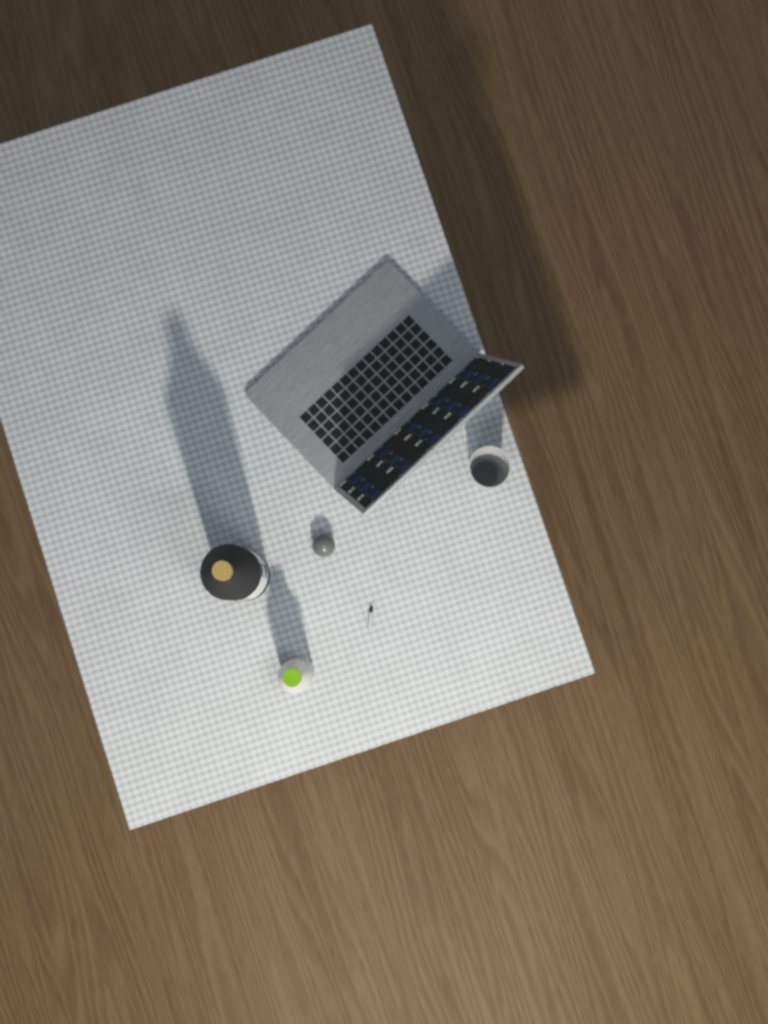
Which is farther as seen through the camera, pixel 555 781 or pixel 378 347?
pixel 555 781

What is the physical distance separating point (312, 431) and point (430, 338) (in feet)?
0.865

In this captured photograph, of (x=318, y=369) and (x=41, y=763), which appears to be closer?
(x=318, y=369)

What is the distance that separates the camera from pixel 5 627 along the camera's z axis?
9.427 ft

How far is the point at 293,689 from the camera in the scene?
207.4 cm

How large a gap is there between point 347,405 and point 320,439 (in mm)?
76

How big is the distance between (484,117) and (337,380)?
3.471 feet

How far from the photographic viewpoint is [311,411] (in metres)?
2.217

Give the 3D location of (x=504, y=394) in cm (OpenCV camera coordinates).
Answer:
(27.6, -26.9, 291.2)

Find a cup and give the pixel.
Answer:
[489, 467]

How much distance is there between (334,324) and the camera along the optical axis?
2.230 m

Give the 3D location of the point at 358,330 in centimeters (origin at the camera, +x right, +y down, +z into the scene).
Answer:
(-4.5, -31.8, 222.9)

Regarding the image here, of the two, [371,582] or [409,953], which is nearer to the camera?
[371,582]

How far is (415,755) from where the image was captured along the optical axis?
2851 mm

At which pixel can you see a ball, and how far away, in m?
[323, 545], 2.173 m

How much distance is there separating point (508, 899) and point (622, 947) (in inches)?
10.74

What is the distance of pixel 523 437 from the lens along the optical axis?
2.905 metres

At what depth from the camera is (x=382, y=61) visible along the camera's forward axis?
7.472 ft

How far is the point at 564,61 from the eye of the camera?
2970 mm
